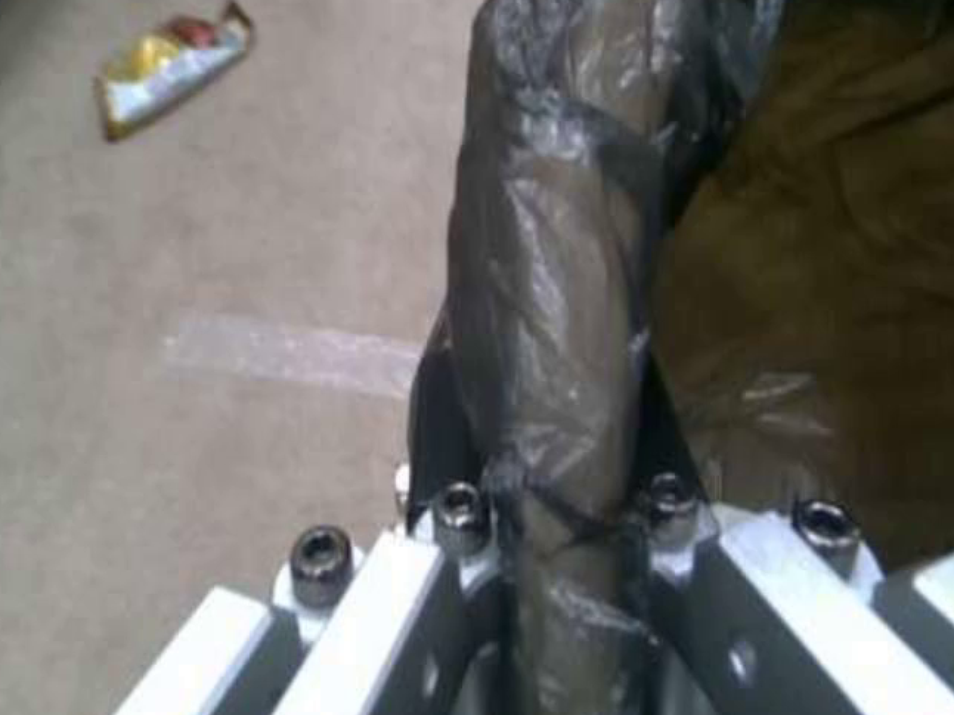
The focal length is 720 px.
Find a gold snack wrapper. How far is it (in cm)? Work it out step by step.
Position in the image: (189, 52)
Edges: (102, 110), (244, 12)
Apparent size = √((244 − 102)² + (110 − 12)²) = 173 px
True size ≈ 18.0 cm
Distance = focal length × true size / apparent size = 720 × 18.0 / 173 = 74.9 cm
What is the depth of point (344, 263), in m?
0.648
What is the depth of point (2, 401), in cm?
51.3
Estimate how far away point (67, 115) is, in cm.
73.4
